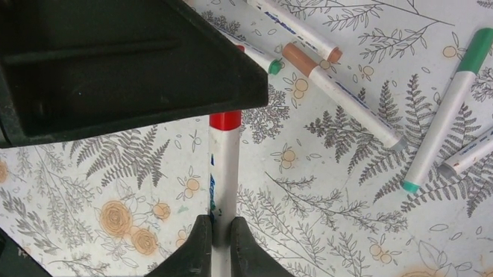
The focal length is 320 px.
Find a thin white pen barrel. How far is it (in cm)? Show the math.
Pixel: (462, 81)
Endpoints: (412, 184), (467, 71)
Apparent size = sqrt((467 - 412)**2 + (184 - 71)**2) = 126 px
True size ~ 8.7 cm
Depth = focal length * true size / apparent size = 320 * 8.7 / 126 = 22.1 cm
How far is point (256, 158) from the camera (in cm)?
28.9
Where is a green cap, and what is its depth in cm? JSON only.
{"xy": [484, 36], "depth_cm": 22.1}
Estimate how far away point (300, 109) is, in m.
0.273
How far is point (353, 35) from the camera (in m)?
0.255
